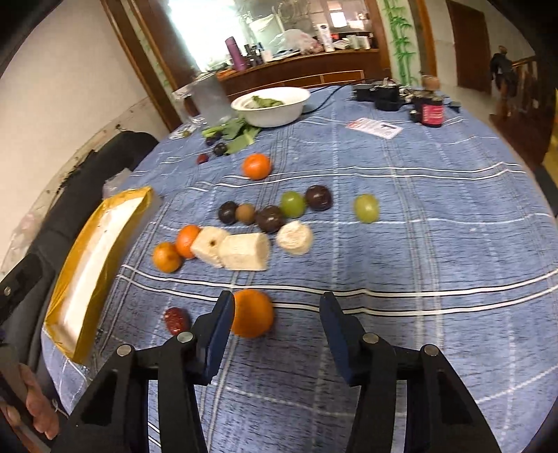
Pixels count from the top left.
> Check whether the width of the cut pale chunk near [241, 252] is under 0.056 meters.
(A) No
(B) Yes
(B) Yes
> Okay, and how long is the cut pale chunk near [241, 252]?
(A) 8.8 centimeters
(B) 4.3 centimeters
(B) 4.3 centimeters
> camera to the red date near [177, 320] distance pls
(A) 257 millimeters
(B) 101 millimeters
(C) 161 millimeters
(C) 161 millimeters
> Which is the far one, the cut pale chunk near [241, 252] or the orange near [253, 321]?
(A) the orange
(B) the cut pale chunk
(B) the cut pale chunk
